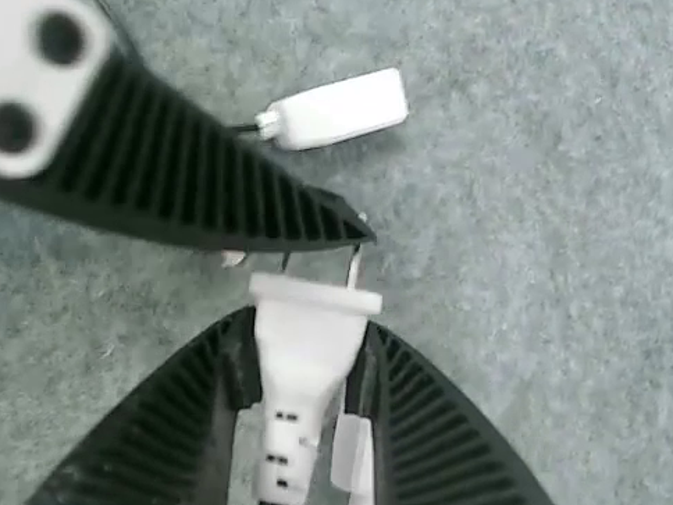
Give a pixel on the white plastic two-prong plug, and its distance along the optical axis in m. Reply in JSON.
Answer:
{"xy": [305, 334], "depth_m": 0.129}

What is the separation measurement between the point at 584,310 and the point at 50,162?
27.3 cm

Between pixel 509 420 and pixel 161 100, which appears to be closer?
pixel 161 100

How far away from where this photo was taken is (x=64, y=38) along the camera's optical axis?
7.0 centimetres

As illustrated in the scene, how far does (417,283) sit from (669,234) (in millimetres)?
146

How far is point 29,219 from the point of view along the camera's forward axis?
0.223 meters

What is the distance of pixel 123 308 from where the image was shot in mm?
231

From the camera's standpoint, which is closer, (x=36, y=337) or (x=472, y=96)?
(x=36, y=337)

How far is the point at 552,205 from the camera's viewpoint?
0.976ft

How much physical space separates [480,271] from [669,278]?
4.36 inches

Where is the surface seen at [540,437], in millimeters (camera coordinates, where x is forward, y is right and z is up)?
(287, 93, -84)

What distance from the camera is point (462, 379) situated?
0.275 meters

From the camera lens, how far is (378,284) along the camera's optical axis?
26.5cm

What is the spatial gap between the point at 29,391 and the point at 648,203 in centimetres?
29.1

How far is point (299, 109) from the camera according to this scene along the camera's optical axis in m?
0.233

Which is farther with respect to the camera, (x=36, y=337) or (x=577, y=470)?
(x=577, y=470)

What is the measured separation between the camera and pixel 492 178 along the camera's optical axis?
28.7 centimetres

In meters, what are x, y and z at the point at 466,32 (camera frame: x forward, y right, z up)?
(0.288, 0.060, 0.102)
